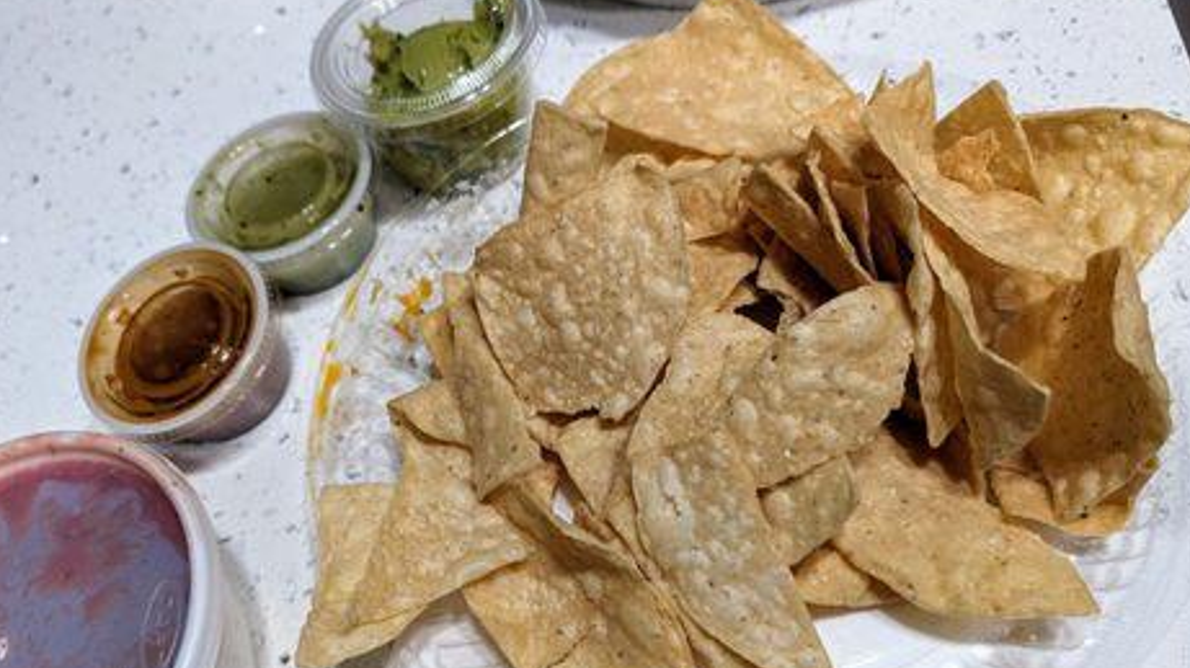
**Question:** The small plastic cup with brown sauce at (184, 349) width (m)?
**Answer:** 0.061 m

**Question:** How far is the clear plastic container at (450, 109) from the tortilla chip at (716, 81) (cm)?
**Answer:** 8.0 cm

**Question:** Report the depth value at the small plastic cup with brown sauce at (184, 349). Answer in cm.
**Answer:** 39.7 cm

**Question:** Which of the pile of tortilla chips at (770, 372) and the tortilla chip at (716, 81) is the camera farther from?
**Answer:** the tortilla chip

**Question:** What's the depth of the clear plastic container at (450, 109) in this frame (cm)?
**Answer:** 40.6 cm

